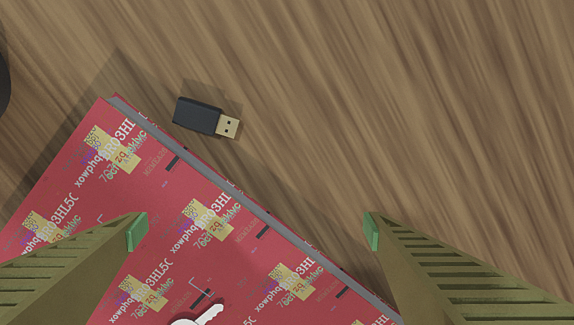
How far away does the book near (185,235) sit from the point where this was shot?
23 cm.

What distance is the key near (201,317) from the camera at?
24 cm.

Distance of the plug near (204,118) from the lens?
22 cm.

